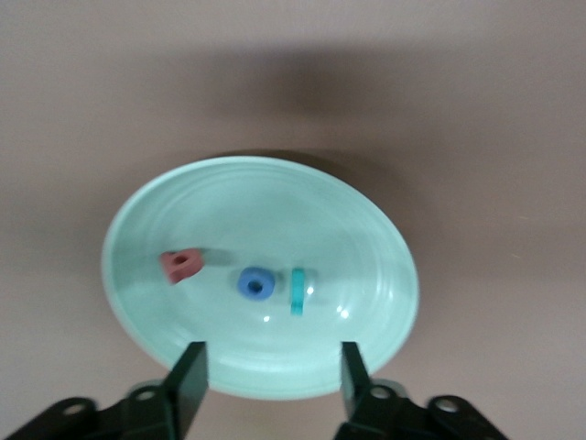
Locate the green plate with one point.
(183,193)
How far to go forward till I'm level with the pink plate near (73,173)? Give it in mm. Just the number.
Not in frame
